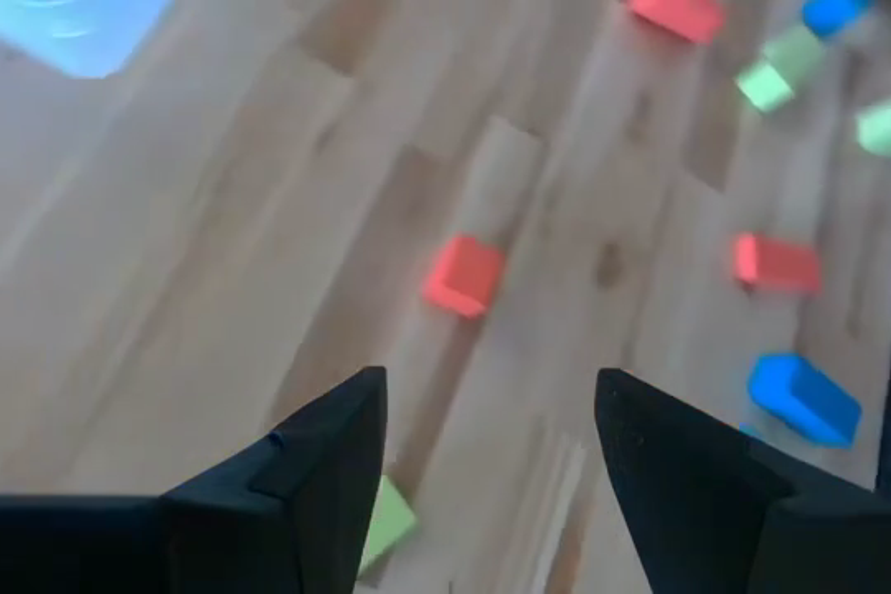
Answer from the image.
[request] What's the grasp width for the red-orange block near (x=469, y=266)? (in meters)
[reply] ~0.035 meters.
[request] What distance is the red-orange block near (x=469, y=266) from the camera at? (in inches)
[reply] ~11.3 inches.
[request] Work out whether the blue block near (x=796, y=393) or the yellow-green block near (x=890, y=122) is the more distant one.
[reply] The yellow-green block.
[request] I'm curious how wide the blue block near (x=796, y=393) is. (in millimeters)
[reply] ~38 millimeters.
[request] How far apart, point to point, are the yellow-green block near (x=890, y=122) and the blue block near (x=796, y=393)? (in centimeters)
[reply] ~26.9 centimeters.
